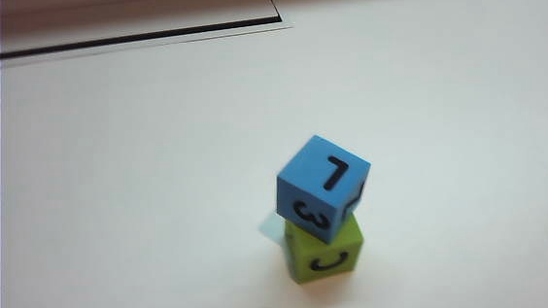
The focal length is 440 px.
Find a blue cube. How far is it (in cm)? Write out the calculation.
Pixel: (321, 185)
Opposite edges: (296, 225), (342, 149)
Span in the image = √((342 - 296)² + (225 - 149)²) = 89 px
Actual span ≈ 6.7 cm
Distance from the camera = focal length × actual span / span in the image = 440 × 6.7 / 89 = 33.1 cm
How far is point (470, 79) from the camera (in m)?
0.551
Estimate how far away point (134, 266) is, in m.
0.364
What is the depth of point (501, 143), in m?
0.485
